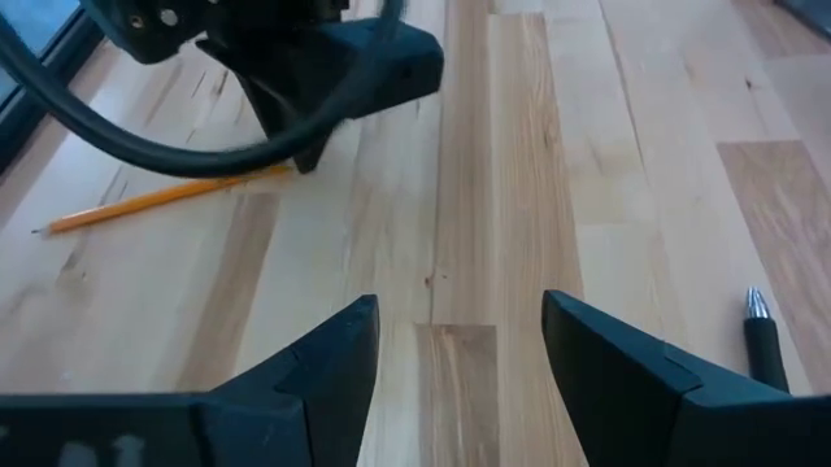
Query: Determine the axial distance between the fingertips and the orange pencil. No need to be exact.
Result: 17 centimetres.
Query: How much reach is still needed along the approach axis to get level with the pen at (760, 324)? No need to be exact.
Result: 6 centimetres.
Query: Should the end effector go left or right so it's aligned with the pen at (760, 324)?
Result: Right.
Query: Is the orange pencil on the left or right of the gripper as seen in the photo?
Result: Left.
